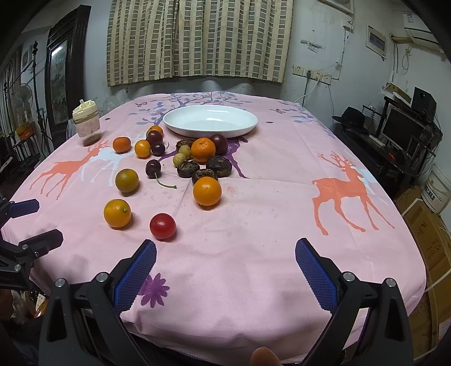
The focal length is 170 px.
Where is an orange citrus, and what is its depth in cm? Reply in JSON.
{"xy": [117, 213], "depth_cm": 17.2}
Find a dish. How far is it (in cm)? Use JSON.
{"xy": [211, 122], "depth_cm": 47.1}
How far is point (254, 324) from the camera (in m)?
0.110
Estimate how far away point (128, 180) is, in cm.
22.4
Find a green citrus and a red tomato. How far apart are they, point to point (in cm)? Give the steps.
Green citrus: at (127, 180), depth ≈ 22.2 cm
Red tomato: at (163, 226), depth ≈ 17.3 cm
Difference across the image ≈ 9.3 cm
Depth difference = 22.2 − 17.3 = 4.9 cm
Distance = √(difference across the image² + depth difference²) = √(9.3² + 4.9²) = 10.5 cm
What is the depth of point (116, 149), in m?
0.322
